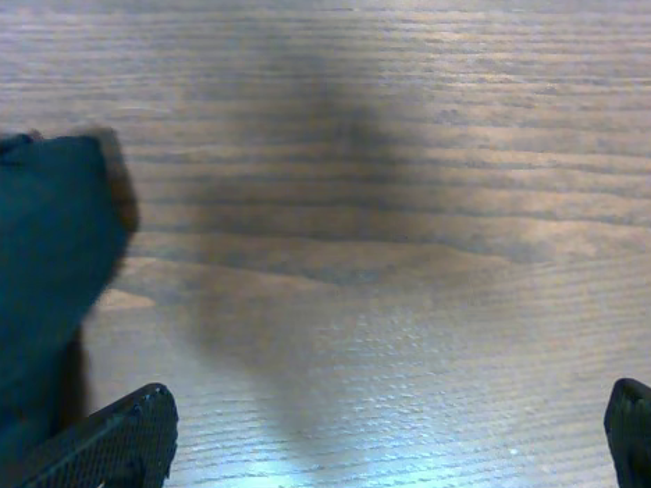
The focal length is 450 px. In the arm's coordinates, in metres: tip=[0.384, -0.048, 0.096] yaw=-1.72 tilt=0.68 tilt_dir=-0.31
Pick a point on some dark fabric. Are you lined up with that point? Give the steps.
Dark fabric: pixel (31, 237)
Where the gripper would land if lowered vertically: (347, 373)
Offset right in the picture: about -0.120 m
Offset up in the picture: about 0.049 m
Picture right, in the arm's axes = (cos(yaw), sin(yaw)) = (cos(-1.72), sin(-1.72)) = (-0.149, -0.989)
Picture up, in the arm's axes = (-sin(yaw), cos(yaw)) = (0.989, -0.149)
Move = offset right * picture right + offset up * picture up = -0.120 * (-0.149, -0.989) + 0.049 * (0.989, -0.149) = (0.066, 0.111) m
Target = tip + move = (0.384, -0.048) + (0.066, 0.111) = (0.450, 0.063) m
Length of the move = sqrt(0.066^2 + 0.111^2) = 0.129 m
Lined up (within 0.02 m)? 0.129 >= 0.02, so no
